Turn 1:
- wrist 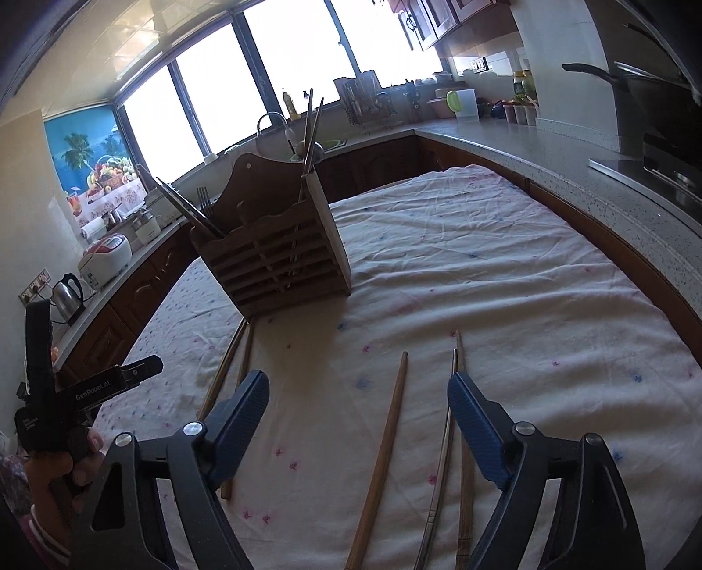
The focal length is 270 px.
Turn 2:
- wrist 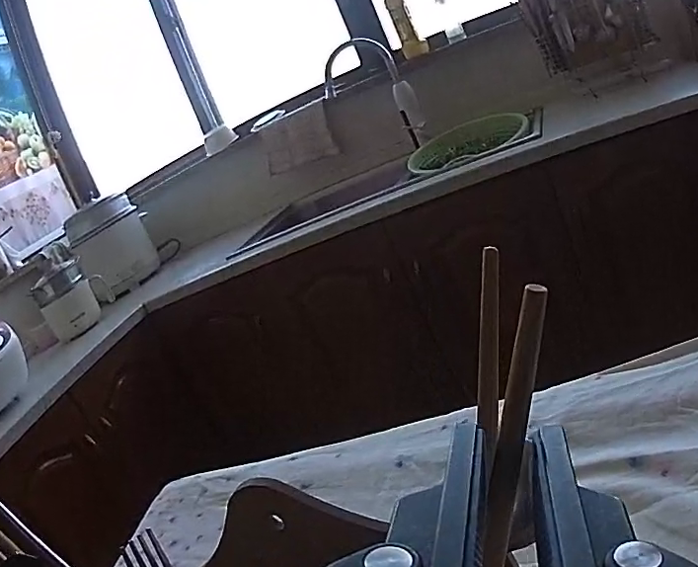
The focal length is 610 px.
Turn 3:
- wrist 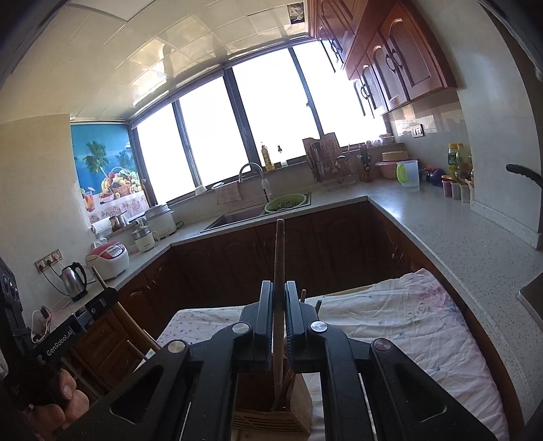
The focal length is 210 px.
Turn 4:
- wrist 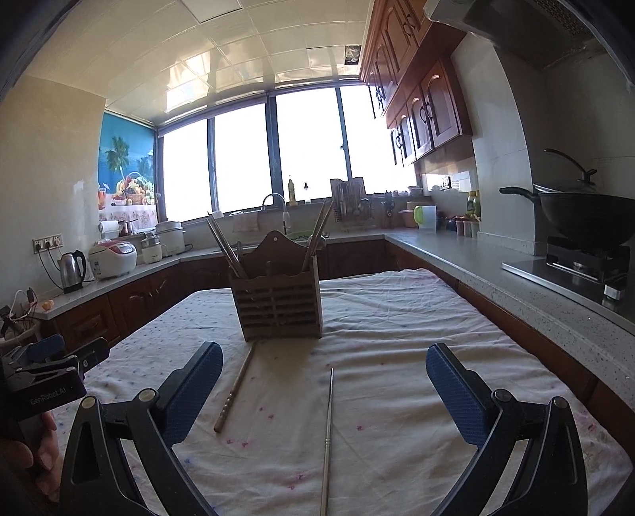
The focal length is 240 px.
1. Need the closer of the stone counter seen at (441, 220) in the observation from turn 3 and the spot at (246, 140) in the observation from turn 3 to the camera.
The nearer to the camera, of the stone counter seen at (441, 220) in the observation from turn 3 and the spot at (246, 140) in the observation from turn 3, is the stone counter seen at (441, 220) in the observation from turn 3.
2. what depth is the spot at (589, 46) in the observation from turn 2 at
The depth of the spot at (589, 46) in the observation from turn 2 is 1298 mm.
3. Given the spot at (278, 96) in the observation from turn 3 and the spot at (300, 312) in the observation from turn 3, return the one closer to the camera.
Measured from the camera, the closer of the spot at (278, 96) in the observation from turn 3 and the spot at (300, 312) in the observation from turn 3 is the spot at (300, 312) in the observation from turn 3.
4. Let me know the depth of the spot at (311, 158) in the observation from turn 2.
The spot at (311, 158) in the observation from turn 2 sits 1806 mm from the camera.
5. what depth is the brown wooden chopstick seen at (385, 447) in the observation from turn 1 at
The distance between the camera and the brown wooden chopstick seen at (385, 447) in the observation from turn 1 comes out to 158 mm.
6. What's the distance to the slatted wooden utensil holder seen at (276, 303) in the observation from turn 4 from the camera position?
The distance from the camera to the slatted wooden utensil holder seen at (276, 303) in the observation from turn 4 is 395 mm.
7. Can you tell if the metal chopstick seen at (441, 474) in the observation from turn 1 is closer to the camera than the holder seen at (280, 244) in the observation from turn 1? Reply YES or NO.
YES
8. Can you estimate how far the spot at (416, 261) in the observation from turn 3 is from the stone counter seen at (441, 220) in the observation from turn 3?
Going straight from the stone counter seen at (441, 220) in the observation from turn 3 to the spot at (416, 261) in the observation from turn 3 covers 174 mm.
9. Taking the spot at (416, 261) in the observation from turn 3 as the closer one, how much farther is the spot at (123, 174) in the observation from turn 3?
Seen from the camera, the spot at (123, 174) in the observation from turn 3 lies further off than the spot at (416, 261) in the observation from turn 3 by about 1182 mm.
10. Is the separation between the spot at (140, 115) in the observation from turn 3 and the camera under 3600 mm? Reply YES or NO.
YES
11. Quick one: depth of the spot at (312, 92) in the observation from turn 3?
The estimated depth of the spot at (312, 92) in the observation from turn 3 from the camera is 1563 mm.
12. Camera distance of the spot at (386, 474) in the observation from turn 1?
The camera sees the spot at (386, 474) in the observation from turn 1 at a depth of 143 mm.
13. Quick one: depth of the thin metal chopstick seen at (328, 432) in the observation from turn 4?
Relative to the camera, the thin metal chopstick seen at (328, 432) in the observation from turn 4 sits at a depth of 201 mm.
